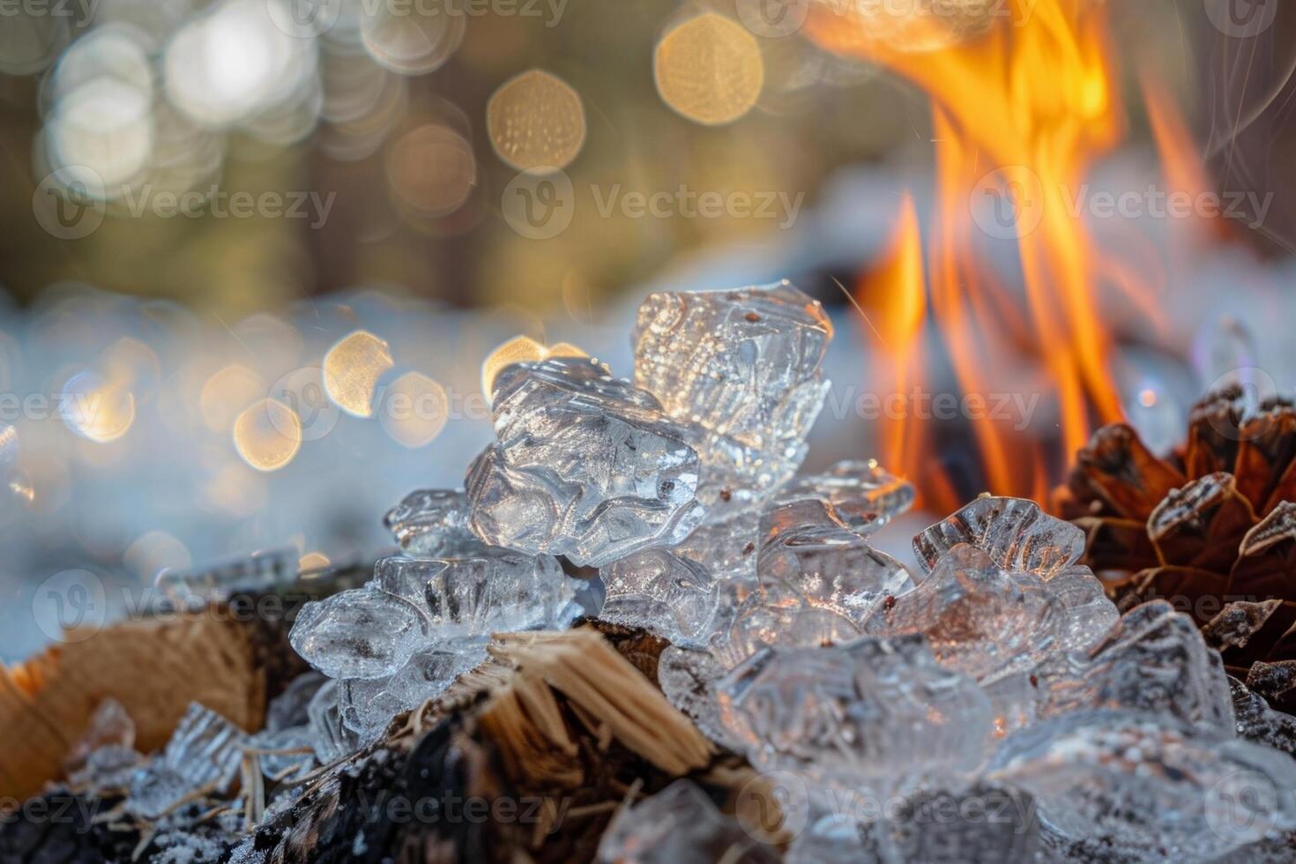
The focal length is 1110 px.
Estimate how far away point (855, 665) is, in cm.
14.3
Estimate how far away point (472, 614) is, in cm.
19.7
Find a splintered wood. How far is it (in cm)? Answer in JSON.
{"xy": [589, 697], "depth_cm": 15.8}
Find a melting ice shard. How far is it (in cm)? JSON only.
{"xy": [430, 608], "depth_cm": 19.6}
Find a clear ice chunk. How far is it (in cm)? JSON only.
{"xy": [860, 715], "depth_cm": 13.8}
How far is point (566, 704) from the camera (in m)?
0.160
